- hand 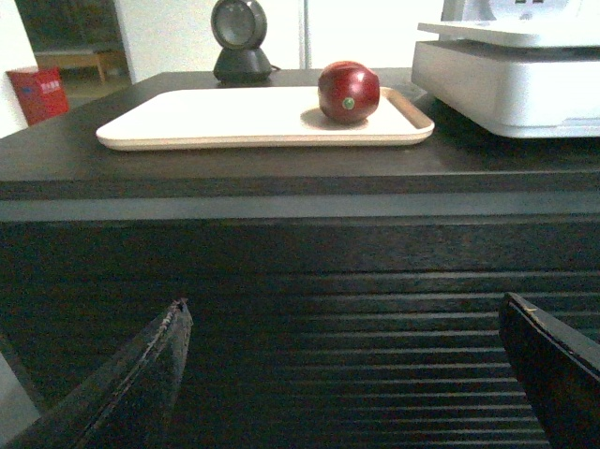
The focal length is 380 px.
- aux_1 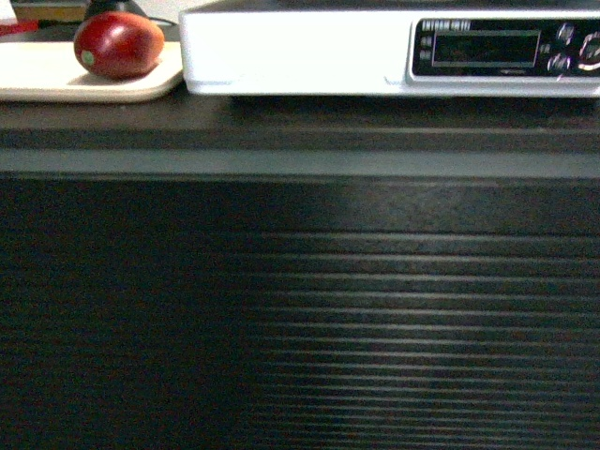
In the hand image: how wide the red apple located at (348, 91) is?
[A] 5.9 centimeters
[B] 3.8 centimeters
A
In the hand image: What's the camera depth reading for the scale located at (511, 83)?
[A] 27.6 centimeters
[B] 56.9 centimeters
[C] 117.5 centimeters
A
